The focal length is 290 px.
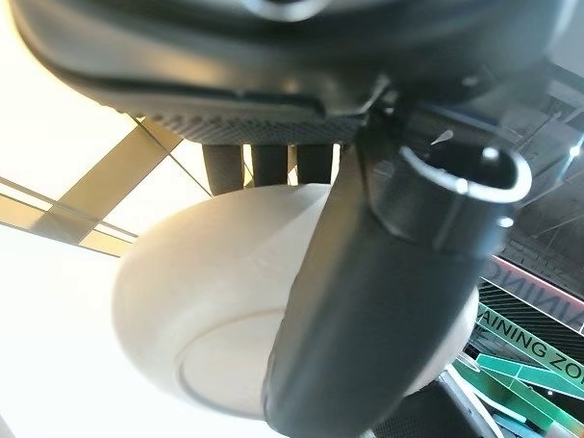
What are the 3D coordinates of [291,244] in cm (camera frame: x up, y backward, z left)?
(-0.8, -9.6, 0.1)

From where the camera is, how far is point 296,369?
76 millimetres

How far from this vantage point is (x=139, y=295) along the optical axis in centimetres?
12.4

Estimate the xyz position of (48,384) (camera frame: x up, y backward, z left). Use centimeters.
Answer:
(-17.1, -30.7, 25.1)

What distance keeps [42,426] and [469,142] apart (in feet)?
1.26

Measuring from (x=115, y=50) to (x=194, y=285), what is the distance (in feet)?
0.26

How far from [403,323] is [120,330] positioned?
126 mm

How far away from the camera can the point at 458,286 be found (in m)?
0.06

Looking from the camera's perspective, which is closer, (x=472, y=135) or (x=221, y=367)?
(x=472, y=135)

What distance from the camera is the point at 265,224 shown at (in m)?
0.10

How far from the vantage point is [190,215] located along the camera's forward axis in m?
0.12

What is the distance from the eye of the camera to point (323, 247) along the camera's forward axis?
6.5 centimetres

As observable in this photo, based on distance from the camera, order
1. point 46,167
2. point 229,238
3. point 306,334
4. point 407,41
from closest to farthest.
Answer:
point 407,41, point 306,334, point 229,238, point 46,167

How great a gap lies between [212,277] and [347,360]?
0.185 feet

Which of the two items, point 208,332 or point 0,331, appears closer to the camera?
point 208,332

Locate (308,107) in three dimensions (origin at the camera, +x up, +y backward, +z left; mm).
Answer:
(21, -57, -3)

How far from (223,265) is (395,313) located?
6.3 centimetres

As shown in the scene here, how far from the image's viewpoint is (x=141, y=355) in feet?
0.43

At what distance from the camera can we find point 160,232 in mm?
124

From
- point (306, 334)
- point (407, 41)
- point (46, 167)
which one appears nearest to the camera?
point (407, 41)

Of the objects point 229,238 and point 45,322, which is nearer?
point 229,238

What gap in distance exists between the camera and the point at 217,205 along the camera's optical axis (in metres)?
0.11

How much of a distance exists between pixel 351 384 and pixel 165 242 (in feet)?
0.28
